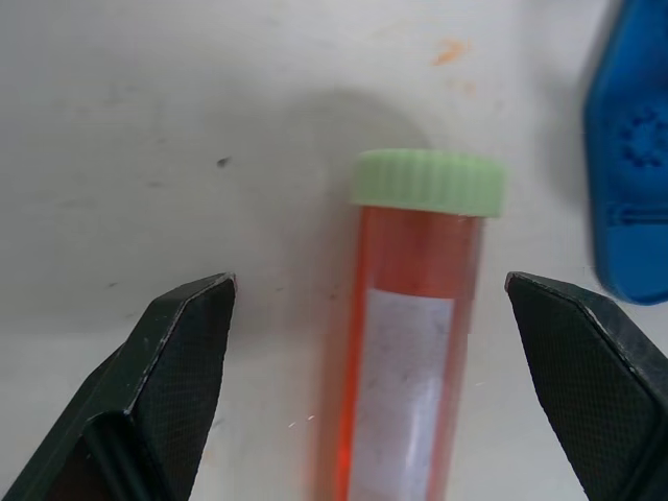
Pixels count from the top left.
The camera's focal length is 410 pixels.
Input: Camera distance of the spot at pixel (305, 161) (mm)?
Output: About 102 mm from the camera.
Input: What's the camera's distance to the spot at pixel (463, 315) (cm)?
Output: I'd estimate 10.9 cm.
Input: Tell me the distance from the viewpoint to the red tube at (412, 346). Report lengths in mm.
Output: Estimated at 95 mm.
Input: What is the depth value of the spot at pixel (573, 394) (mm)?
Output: I'd estimate 74 mm.
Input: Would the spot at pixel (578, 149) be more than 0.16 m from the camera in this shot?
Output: no
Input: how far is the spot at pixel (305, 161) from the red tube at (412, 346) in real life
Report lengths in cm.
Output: That's roughly 5.1 cm.
